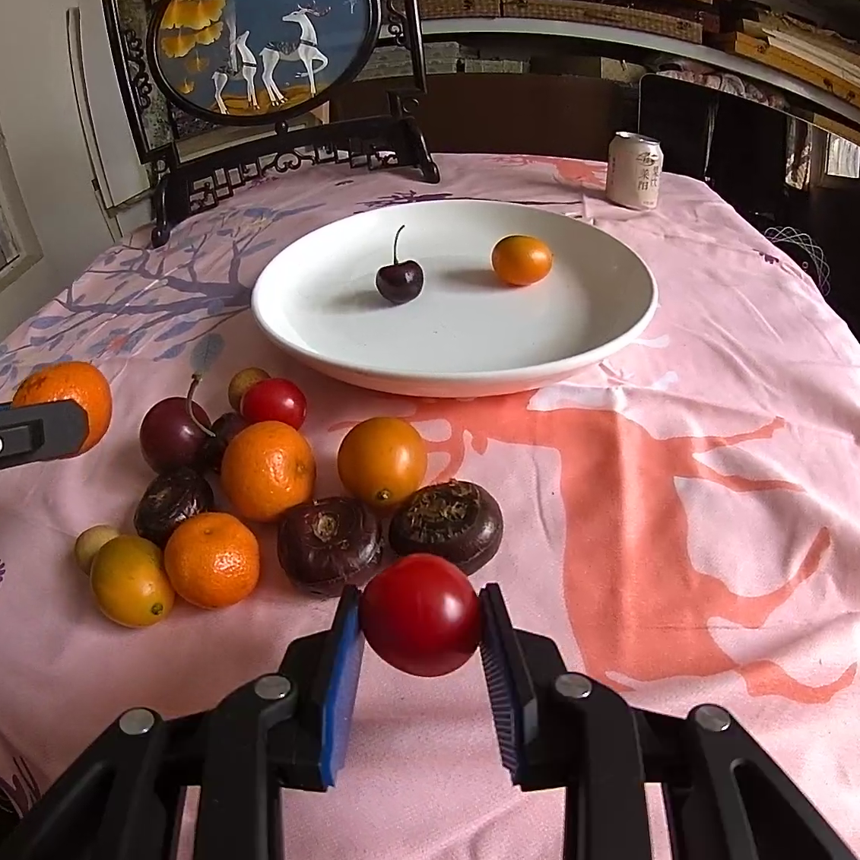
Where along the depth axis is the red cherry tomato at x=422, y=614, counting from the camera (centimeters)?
10.7 cm
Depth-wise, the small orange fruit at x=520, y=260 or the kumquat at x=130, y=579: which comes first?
the kumquat
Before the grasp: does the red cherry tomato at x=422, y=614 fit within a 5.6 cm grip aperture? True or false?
true
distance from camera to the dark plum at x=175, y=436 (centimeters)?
19.7 cm
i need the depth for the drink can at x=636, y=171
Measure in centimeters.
40.0 cm
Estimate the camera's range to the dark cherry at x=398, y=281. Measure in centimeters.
27.4 cm
